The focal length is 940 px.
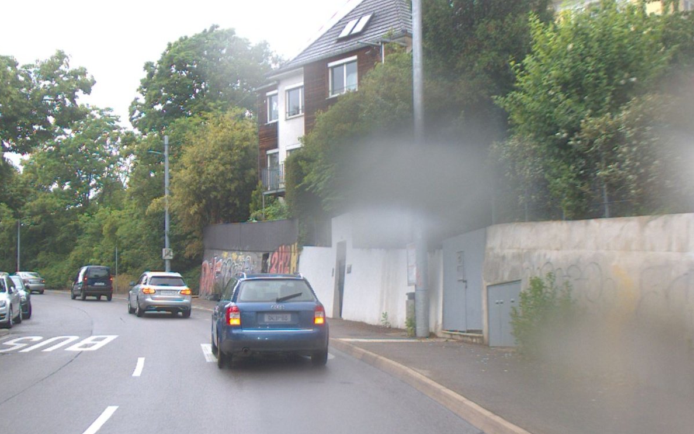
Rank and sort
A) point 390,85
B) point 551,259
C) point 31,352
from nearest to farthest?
1. point 551,259
2. point 31,352
3. point 390,85

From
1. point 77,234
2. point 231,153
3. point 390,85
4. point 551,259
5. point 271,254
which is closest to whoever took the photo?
point 551,259

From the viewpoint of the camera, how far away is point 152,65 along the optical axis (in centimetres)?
6707

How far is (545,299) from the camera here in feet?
46.7

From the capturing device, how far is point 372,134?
75.7 feet

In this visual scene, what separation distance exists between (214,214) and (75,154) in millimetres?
31154

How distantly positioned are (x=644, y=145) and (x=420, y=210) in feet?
29.8

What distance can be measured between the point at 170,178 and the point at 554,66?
43.6m

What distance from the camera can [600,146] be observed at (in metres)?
12.9

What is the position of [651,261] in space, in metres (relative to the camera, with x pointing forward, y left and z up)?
(11.24, -3.58, -0.51)

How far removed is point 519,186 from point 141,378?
717 centimetres

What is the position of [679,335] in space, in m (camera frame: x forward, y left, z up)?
(10.39, -3.63, -1.24)

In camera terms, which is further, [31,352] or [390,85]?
[390,85]

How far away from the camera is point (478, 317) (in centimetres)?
1802

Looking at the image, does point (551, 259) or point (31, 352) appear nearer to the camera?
point (551, 259)

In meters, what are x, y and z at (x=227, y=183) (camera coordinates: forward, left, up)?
(48.35, 6.13, 1.62)

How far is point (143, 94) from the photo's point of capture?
223ft

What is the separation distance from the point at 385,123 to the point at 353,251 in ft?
24.0

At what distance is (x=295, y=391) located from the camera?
1183 cm

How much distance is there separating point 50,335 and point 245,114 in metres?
31.6

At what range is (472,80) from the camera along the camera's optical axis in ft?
67.9

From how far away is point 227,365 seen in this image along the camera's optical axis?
14.1 m
